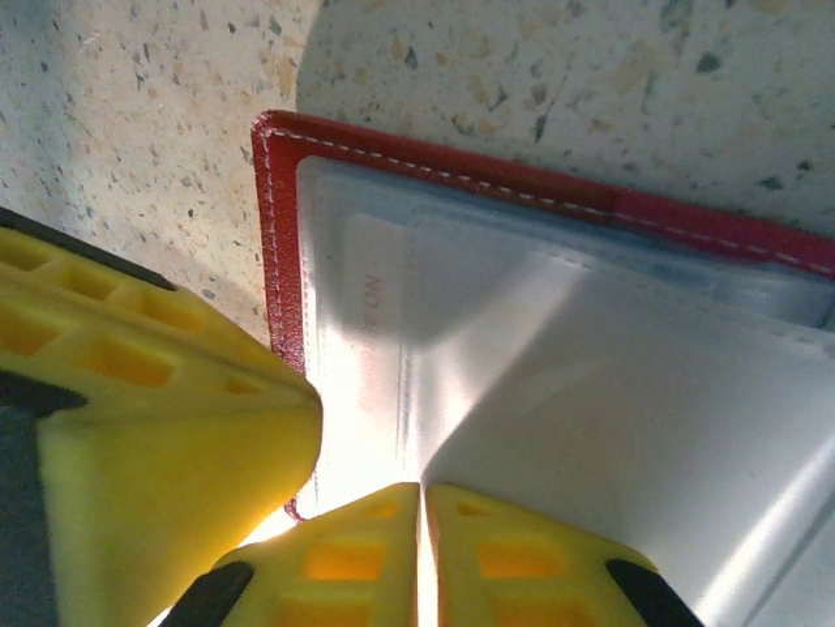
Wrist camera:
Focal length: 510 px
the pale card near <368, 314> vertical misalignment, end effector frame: Up by 4 cm.
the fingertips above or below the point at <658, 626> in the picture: Above.
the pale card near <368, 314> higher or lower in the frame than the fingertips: Higher.
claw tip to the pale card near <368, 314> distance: 4 cm.
